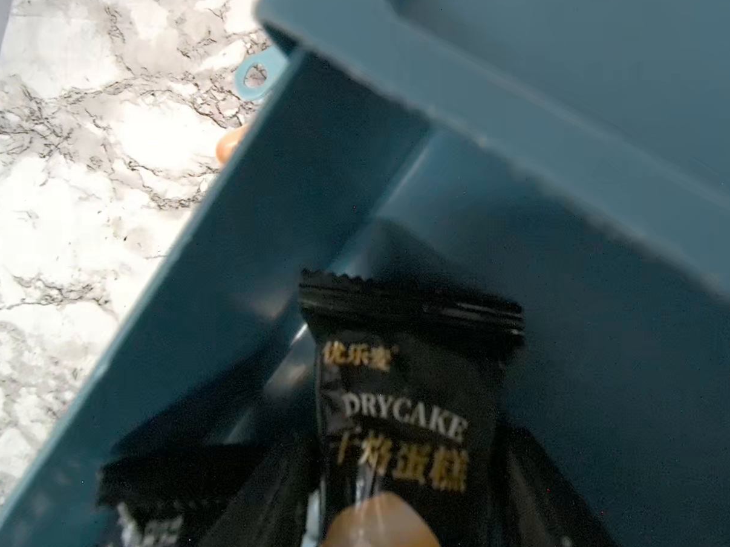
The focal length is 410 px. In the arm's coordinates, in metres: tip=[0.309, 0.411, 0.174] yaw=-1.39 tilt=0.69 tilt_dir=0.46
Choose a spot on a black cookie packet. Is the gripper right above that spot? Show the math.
Black cookie packet: at (409, 401)
Going straight down, the gripper lands at: (396, 459)
Offset right in the picture ≈ 0.006 m
Offset up in the picture ≈ 0.014 m
Picture right, in the arm's axes = (cos(yaw), sin(yaw)) = (cos(-1.39), sin(-1.39)) = (0.180, -0.984)
Picture up, in the arm's axes = (-sin(yaw), cos(yaw)) = (0.984, 0.180)
Move = offset right × picture right + offset up × picture up = 0.006 × (0.180, -0.984) + 0.014 × (0.984, 0.180) = (0.015, -0.003) m
New position = tip + move = (0.309, 0.411) + (0.015, -0.003) = (0.324, 0.408) m
Distance to move = √(0.015² + (-0.003)²) = 0.015 m
Lined up (within 0.02 m)? 0.015 < 0.02, so yes
